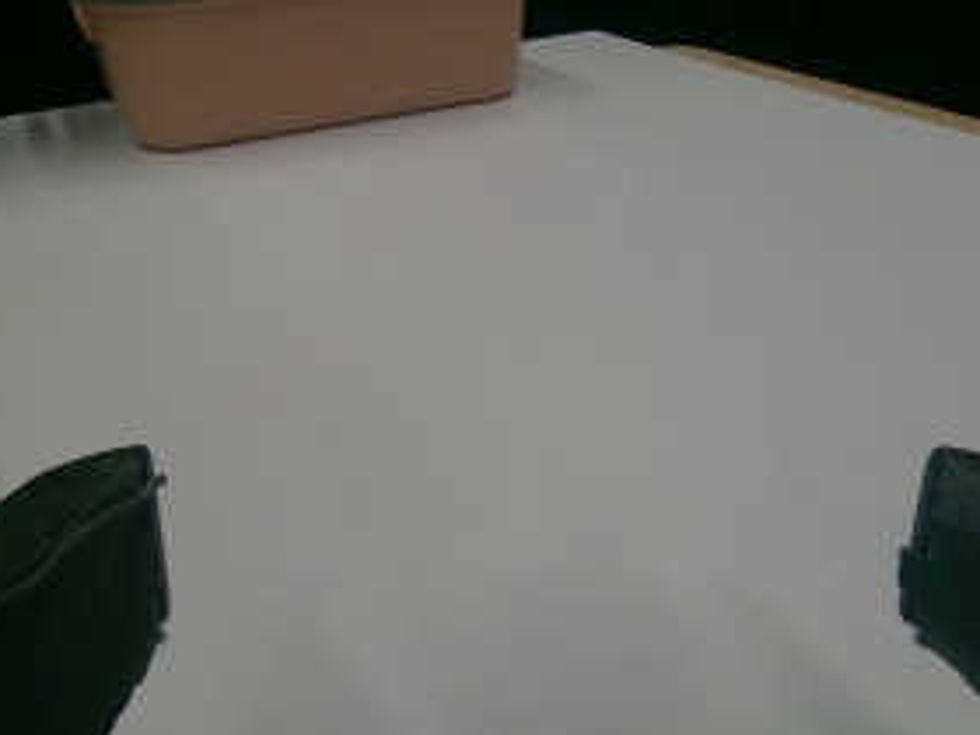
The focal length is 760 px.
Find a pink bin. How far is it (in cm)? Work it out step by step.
Pixel: (299, 61)
Edges: (106, 75), (516, 75)
Apparent span = 516 - 106 = 410 px
Actual span ~ 23.5 cm
Depth = focal length * actual span / apparent span = 760 * 23.5 / 410 = 43.6 cm
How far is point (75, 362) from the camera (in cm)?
25.2
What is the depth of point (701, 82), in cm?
52.9
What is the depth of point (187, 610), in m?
0.170
